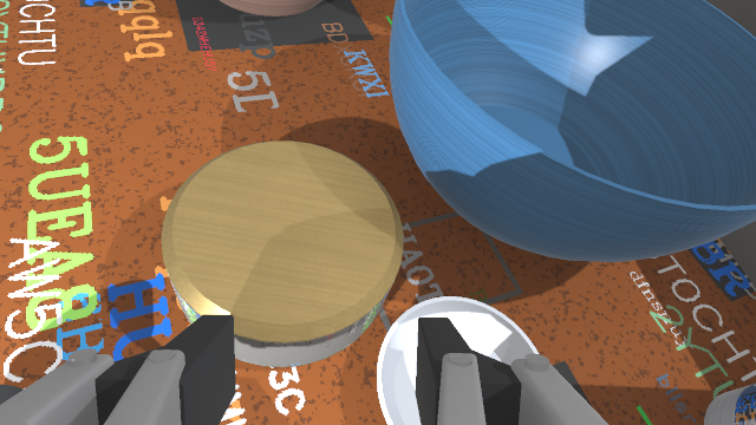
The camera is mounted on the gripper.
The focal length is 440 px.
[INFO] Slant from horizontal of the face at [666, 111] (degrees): 67
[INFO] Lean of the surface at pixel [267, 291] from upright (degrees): 90
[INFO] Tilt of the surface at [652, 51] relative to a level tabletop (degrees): 77
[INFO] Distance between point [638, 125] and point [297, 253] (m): 0.206
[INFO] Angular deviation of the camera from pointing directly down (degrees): 37
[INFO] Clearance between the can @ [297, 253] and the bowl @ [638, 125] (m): 0.018
